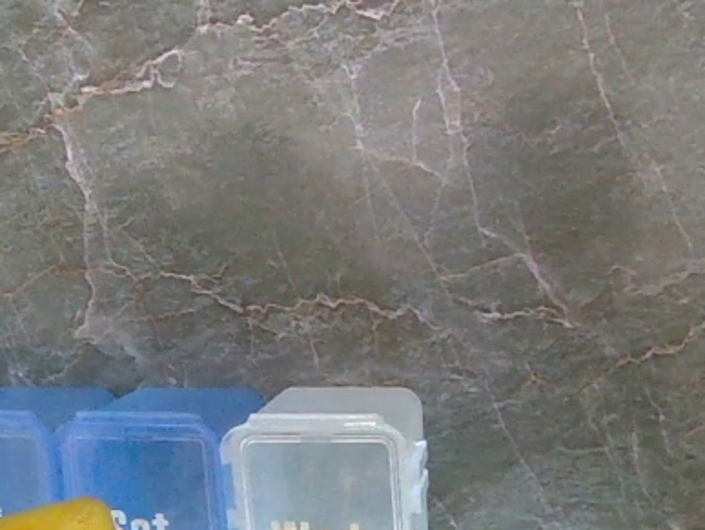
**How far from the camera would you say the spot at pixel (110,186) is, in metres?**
about 0.134 metres

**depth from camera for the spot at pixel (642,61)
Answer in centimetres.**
about 10.8 centimetres

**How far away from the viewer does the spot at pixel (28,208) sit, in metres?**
about 0.139 metres

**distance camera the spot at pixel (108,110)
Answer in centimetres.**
about 13.2 centimetres

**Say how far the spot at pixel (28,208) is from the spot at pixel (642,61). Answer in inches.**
about 4.4 inches

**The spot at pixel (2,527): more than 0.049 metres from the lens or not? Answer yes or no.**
yes

